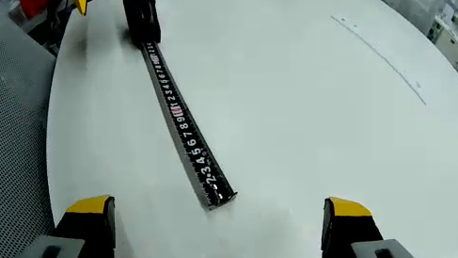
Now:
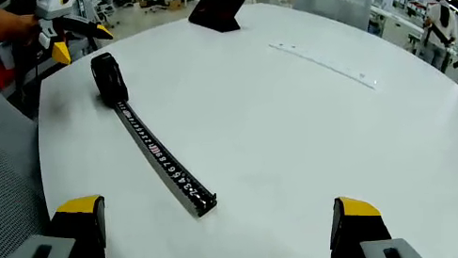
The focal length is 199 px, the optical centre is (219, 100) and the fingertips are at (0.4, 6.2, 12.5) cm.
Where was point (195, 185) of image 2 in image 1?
[214, 172]
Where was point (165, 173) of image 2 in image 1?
[182, 146]
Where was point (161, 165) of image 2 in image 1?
[180, 134]
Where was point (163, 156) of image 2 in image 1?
[184, 123]
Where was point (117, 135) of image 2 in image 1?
[139, 81]
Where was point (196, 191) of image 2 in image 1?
[214, 179]
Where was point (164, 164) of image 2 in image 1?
[183, 134]
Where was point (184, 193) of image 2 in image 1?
[200, 179]
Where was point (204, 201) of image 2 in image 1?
[220, 195]
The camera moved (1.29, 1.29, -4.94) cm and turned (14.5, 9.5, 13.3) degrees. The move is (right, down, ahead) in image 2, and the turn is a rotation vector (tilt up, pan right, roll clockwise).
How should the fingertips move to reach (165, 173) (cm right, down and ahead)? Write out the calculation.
In image 1: (182, 146)
Lens distortion: too large to triangulate
Depth by eye ≈ 21.7 cm
Right of the camera ≈ -6.4 cm
Down from the camera ≈ 8.5 cm
Offset = (right, down, depth) − fingertips = (-6.4, 8.5, 21.7) − (0.4, 6.2, 12.5) = (-6.8, 2.3, 9.2) cm
Between the fingers? no
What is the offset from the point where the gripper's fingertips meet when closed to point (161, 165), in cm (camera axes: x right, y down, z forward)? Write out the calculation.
In image 1: (180, 134)
Lens distortion: too large to triangulate
Depth by eye ≈ 21.6 cm
Right of the camera ≈ -6.8 cm
Down from the camera ≈ 7.4 cm
Offset = (right, down, depth) − fingertips = (-6.8, 7.4, 21.6) − (0.4, 6.2, 12.5) = (-7.2, 1.2, 9.1) cm
Between the fingers? no
